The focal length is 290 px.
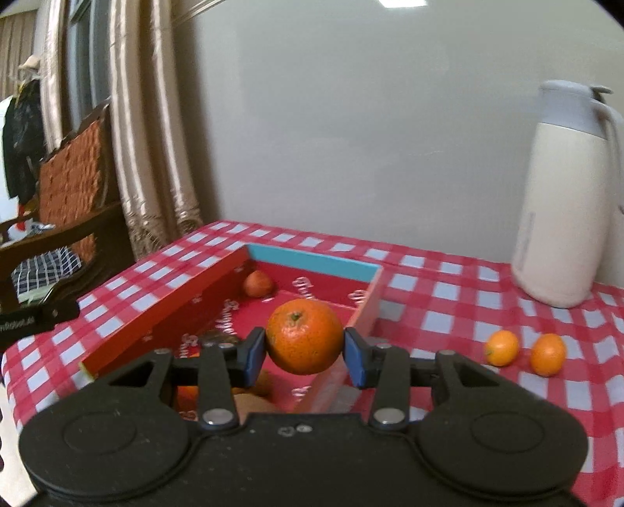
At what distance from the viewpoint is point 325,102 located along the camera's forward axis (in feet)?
1.454

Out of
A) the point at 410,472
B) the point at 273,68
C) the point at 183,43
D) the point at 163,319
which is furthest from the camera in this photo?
the point at 183,43

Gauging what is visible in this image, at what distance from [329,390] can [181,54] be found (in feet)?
2.536

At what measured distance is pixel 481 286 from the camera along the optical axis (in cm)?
31.6

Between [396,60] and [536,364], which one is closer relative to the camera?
[536,364]

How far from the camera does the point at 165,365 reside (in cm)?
7.8

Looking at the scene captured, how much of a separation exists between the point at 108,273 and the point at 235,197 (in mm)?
458

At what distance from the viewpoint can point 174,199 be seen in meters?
0.632

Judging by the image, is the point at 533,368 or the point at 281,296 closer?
the point at 533,368

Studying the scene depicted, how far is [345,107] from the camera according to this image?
43.1 centimetres

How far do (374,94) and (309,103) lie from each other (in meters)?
0.122

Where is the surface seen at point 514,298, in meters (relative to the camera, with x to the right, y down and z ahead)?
(0.250, 0.040, 0.277)

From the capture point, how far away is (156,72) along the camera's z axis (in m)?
0.489

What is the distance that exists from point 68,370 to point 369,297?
0.332 metres

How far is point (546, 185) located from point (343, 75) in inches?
13.81

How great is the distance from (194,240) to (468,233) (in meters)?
0.489

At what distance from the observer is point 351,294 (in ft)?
0.984

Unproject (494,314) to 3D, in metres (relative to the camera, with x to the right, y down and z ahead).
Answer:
(0.210, 0.054, 0.267)

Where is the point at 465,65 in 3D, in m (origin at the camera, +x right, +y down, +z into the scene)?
(0.236, -0.291, 0.299)

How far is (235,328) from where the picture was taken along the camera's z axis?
293mm

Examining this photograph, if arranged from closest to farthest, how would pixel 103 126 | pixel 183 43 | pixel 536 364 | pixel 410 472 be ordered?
pixel 410 472 < pixel 536 364 < pixel 183 43 < pixel 103 126

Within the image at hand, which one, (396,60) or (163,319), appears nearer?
(163,319)

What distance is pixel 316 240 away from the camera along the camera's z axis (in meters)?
0.477
